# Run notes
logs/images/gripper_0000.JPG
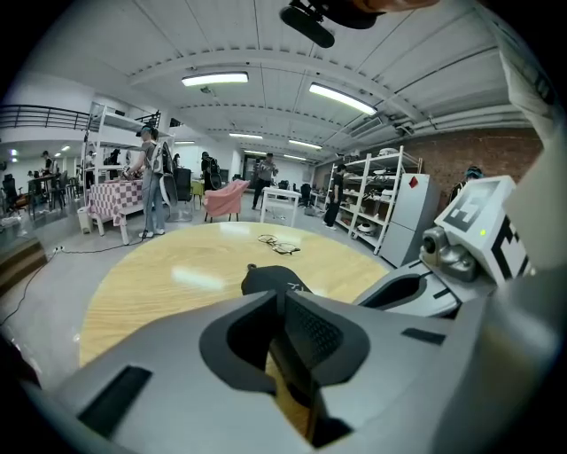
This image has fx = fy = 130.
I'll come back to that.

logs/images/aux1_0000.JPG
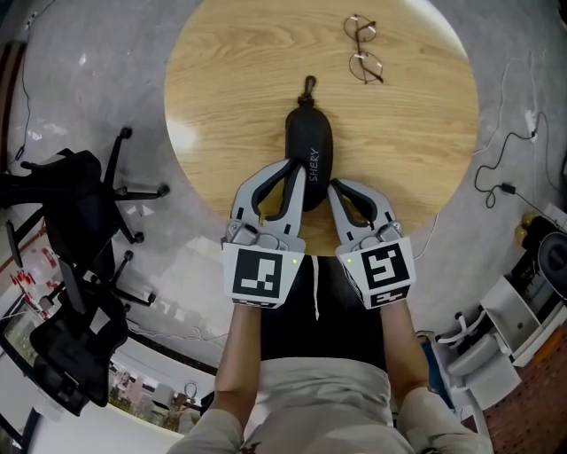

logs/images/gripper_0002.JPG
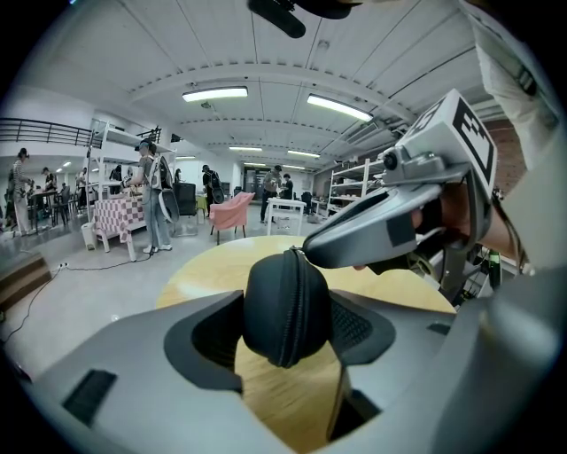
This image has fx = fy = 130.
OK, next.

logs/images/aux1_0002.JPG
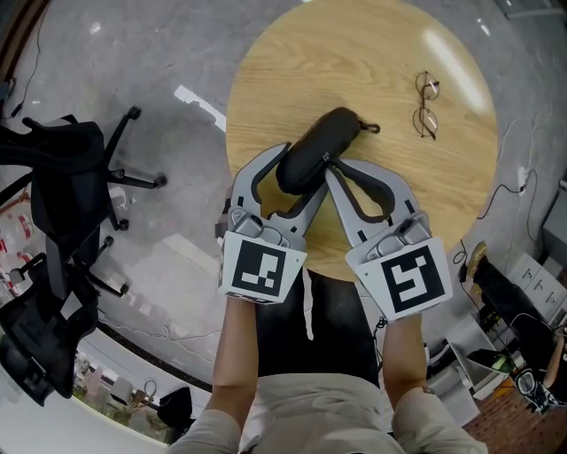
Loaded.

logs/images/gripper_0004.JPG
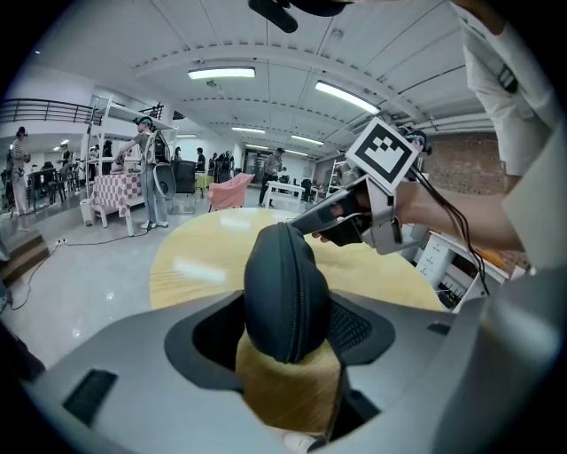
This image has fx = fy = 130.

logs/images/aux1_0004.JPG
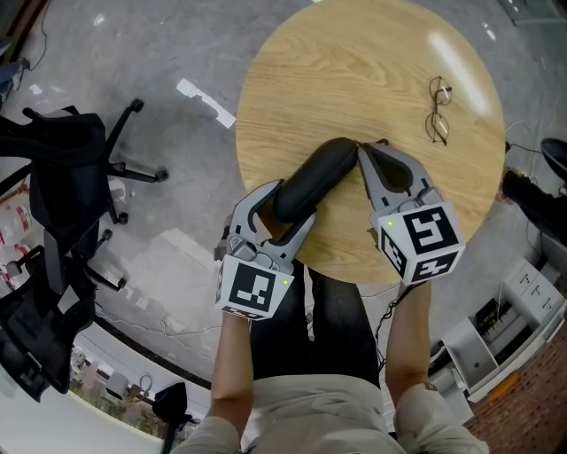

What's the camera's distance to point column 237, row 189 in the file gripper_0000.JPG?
2.11 m
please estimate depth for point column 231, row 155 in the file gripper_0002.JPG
4.90 m
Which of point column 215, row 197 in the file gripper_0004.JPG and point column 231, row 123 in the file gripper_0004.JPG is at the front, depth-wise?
Point column 215, row 197 in the file gripper_0004.JPG
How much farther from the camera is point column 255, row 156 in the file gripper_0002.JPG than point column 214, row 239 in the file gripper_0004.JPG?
4.74 m
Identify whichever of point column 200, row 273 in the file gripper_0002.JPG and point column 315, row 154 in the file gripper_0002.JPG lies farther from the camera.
Point column 315, row 154 in the file gripper_0002.JPG
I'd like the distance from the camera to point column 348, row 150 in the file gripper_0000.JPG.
4.50 m
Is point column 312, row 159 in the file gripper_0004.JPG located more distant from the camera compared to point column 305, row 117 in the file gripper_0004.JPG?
Yep
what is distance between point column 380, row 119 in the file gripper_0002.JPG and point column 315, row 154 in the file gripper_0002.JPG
2.75 m
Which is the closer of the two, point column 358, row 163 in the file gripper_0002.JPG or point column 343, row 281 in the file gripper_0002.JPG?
Point column 343, row 281 in the file gripper_0002.JPG
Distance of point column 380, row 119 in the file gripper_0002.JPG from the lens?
2.06 m
